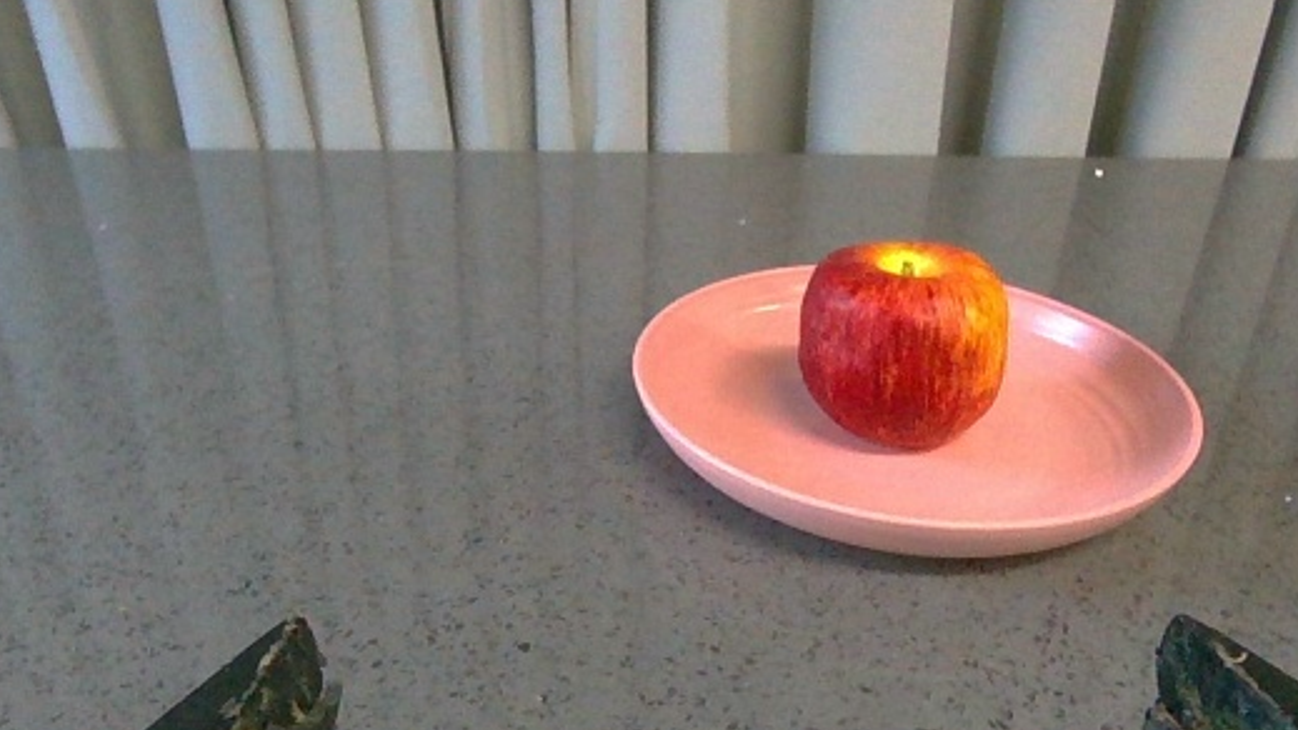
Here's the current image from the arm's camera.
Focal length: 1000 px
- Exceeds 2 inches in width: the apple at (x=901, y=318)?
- Yes
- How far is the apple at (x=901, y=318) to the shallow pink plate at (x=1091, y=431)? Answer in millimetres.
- 95 millimetres
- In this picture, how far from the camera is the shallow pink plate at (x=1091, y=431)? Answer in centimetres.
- 35.4 centimetres
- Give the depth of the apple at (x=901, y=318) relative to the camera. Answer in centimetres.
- 31.5 centimetres
